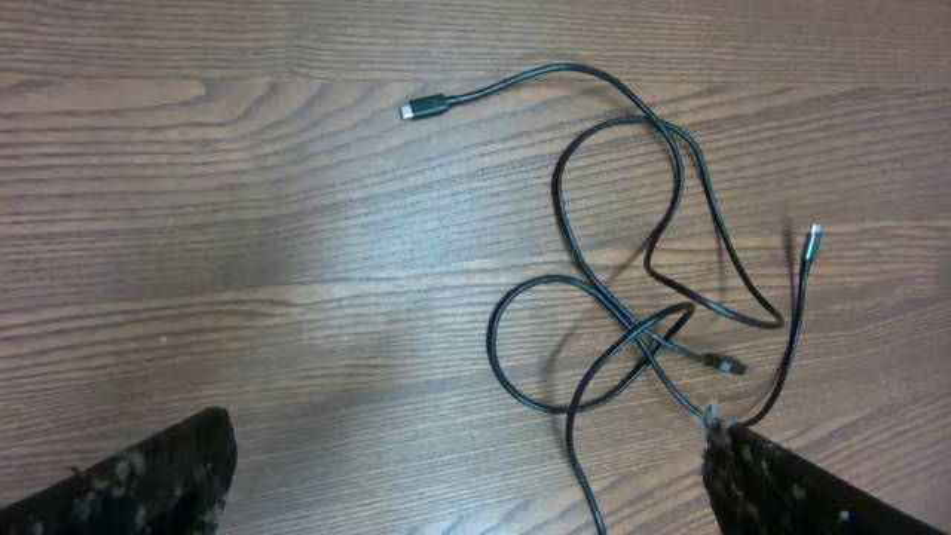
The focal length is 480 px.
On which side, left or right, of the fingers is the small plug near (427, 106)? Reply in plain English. My answer: left.
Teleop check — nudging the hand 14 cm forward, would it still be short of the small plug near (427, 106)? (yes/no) yes
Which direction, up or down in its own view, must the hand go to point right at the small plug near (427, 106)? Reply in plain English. Should be up.
